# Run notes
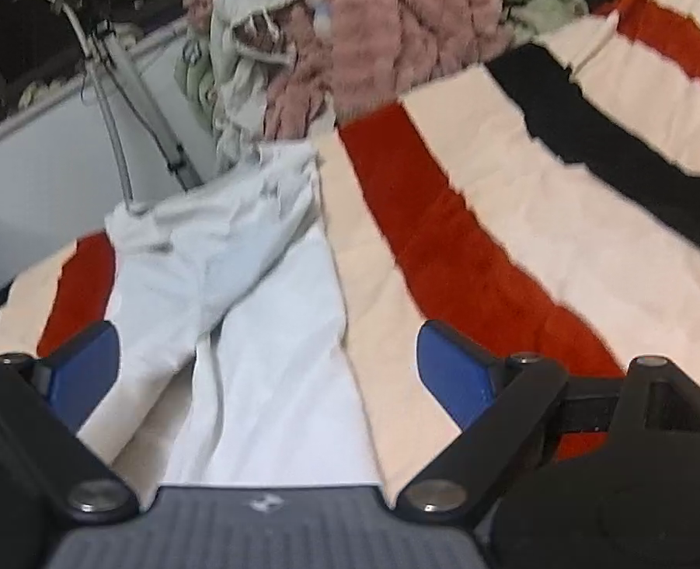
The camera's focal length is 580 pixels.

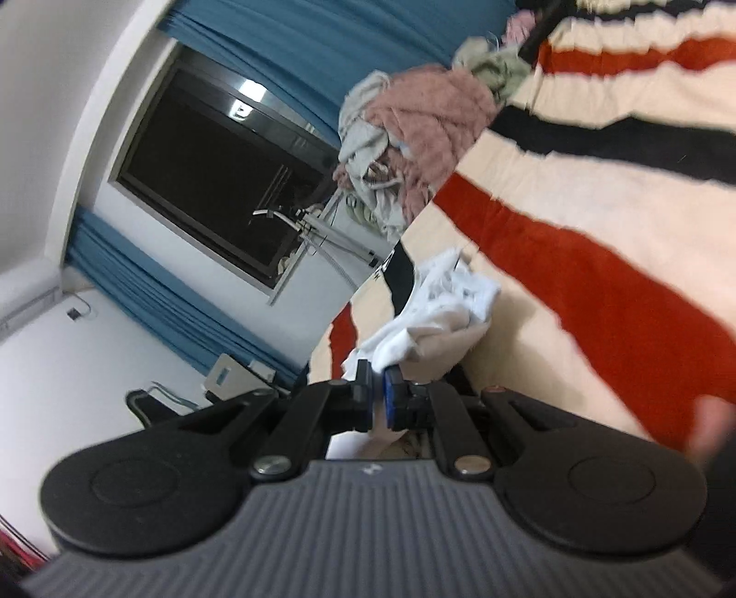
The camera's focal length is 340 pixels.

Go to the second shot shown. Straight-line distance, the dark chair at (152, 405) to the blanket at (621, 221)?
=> 207.1 cm
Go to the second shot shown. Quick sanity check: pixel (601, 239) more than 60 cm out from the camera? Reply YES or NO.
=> NO
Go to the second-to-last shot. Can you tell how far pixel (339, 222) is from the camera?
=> 56.8 cm
